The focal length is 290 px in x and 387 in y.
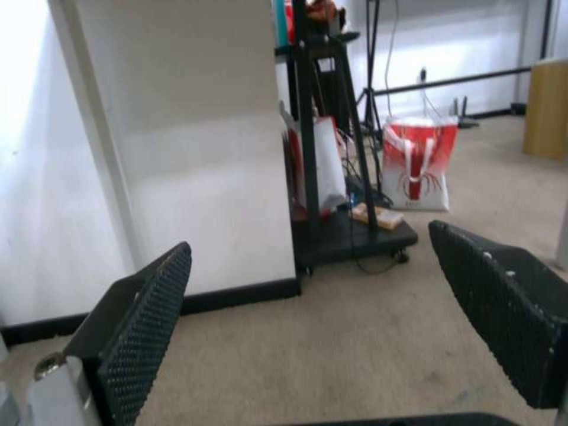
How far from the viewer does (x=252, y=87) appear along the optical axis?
750 mm

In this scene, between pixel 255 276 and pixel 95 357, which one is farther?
pixel 255 276

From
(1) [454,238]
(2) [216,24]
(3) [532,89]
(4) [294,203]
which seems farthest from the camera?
(3) [532,89]

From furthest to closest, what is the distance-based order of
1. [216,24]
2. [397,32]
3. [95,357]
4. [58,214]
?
[397,32] → [58,214] → [216,24] → [95,357]

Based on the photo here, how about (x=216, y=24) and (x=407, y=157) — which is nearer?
(x=216, y=24)

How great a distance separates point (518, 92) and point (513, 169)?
69.87 inches

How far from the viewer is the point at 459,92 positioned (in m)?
2.832

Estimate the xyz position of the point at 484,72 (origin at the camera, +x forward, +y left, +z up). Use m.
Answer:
(2.819, -1.952, 1.086)

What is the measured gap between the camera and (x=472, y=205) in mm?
1293

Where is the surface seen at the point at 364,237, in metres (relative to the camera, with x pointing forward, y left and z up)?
(0.989, -0.268, -0.047)

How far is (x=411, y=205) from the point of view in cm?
130.8

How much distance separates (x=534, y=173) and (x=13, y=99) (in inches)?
84.29

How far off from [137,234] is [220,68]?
1.364ft

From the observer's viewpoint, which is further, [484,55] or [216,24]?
[484,55]

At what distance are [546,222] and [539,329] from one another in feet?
4.503

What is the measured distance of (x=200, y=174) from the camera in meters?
0.800

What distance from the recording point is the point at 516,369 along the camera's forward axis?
0.079m

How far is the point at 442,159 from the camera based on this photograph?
1.210 metres

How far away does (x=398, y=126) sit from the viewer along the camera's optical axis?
1277mm

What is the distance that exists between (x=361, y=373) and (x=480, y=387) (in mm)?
230

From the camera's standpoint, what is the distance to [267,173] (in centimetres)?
81.2

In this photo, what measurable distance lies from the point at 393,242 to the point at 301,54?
53.2 cm

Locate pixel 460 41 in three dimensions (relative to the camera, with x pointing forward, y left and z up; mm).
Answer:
(2735, -1657, 1279)
